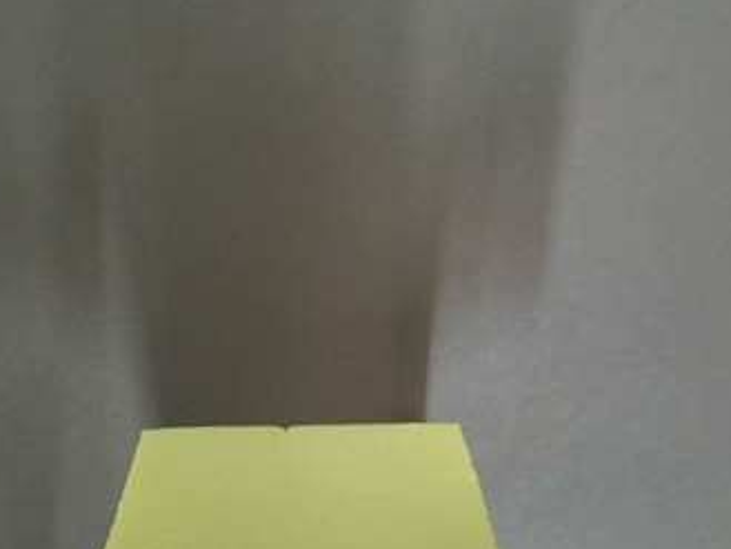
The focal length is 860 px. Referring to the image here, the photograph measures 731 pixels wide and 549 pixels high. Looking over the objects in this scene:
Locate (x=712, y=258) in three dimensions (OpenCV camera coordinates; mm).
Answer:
(78, -3, 193)

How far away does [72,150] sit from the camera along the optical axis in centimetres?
18.9

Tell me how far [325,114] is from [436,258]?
4.0 centimetres

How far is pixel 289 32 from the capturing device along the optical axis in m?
0.181

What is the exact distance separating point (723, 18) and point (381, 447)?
112 mm

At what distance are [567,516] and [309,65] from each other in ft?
0.409

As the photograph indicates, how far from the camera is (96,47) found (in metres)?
0.183

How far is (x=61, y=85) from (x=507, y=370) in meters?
0.118

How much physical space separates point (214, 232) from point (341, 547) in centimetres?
9.0

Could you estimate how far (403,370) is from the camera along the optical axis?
0.662ft

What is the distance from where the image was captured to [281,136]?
7.37 inches

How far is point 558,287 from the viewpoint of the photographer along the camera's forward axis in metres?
0.196

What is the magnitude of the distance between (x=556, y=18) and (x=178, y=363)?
4.46 inches

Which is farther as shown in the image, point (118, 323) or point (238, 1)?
point (118, 323)

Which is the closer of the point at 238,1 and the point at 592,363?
the point at 238,1

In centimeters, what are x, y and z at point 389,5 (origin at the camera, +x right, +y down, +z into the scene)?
(0.5, -5.5, 17.9)

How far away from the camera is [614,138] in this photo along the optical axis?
0.611 feet

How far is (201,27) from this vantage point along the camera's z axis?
0.181 meters

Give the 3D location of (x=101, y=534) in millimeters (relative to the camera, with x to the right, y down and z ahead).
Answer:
(-68, 66, 216)

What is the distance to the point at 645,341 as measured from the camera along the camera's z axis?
19.9cm
